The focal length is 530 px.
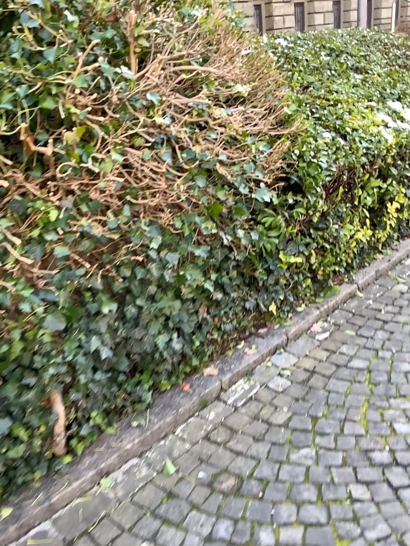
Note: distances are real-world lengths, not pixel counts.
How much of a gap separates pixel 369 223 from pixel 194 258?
176cm

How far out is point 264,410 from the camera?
2.45 m

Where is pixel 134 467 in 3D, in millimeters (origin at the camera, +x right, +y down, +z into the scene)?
(-289, 799, 2151)

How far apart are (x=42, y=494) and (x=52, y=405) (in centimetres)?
34

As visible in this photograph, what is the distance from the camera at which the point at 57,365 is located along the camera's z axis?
196 cm

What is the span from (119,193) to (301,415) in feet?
4.20

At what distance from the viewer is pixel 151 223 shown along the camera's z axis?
223 centimetres

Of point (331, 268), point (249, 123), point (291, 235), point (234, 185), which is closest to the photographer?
point (234, 185)

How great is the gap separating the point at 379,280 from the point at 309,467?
1834 mm

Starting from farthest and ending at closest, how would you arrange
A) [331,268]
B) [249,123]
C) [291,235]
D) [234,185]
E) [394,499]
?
[331,268] → [291,235] → [249,123] → [234,185] → [394,499]

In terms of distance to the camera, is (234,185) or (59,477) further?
(234,185)

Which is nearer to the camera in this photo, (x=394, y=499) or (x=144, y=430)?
(x=394, y=499)

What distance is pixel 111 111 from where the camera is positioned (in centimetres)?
215

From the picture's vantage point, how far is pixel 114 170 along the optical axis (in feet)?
6.68

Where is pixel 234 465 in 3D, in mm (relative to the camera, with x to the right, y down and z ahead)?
(120, 786, 2145)

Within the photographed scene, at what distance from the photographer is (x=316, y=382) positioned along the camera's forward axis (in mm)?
2620

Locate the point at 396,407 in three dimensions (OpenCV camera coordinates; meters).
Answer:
(0.86, 0.61, 2.37)

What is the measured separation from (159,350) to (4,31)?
1506 millimetres

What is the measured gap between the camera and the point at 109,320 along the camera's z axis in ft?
7.06

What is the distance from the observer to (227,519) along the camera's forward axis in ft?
6.21

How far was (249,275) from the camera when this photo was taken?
2812 mm

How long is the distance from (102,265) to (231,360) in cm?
95

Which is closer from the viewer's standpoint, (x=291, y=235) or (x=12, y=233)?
(x=12, y=233)
